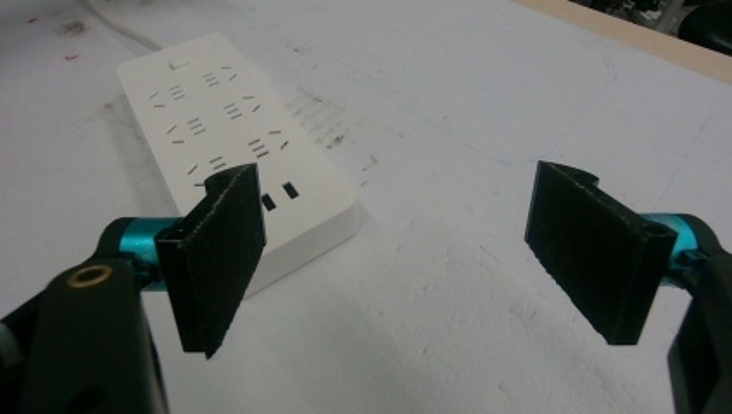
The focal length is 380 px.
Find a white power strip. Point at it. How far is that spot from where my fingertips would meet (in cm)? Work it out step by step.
Where the fingertips would meet: pixel (395, 228), depth ≈ 11.2 cm
White power strip: pixel (216, 125), depth ≈ 24.3 cm
Forward = object depth − fingertip depth = 24.3 − 11.2 = 13.1 cm
Right of the fingertips ≈ -10.6 cm
Down from the fingertips ≈ -6.0 cm
Total distance = √(forward² + right² + down²) = √(13.1² + (-10.6)² + (-6.0)²) = 17.9 cm
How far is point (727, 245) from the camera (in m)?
0.215
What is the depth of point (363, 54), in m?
0.336
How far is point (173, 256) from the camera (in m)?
0.070
